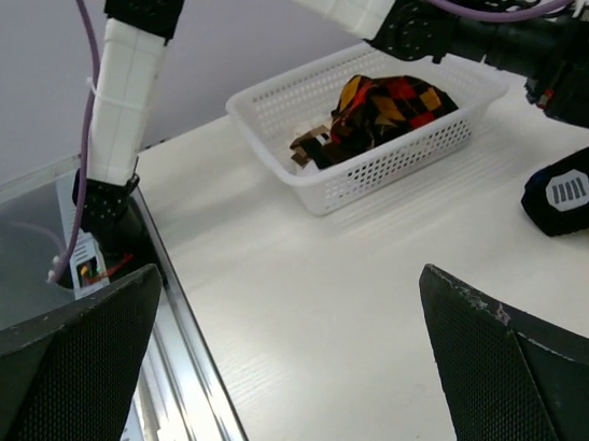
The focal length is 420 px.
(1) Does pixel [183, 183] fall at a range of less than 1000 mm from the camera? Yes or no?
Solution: yes
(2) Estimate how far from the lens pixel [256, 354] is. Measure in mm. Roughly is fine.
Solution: 466 mm
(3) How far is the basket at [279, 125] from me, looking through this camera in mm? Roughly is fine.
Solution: 712 mm
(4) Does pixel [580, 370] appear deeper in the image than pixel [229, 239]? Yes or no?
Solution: no
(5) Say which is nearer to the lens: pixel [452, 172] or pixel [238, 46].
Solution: pixel [452, 172]
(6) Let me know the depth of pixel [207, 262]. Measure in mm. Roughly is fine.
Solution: 572 mm
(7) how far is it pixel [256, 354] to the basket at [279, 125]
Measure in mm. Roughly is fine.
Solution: 395 mm
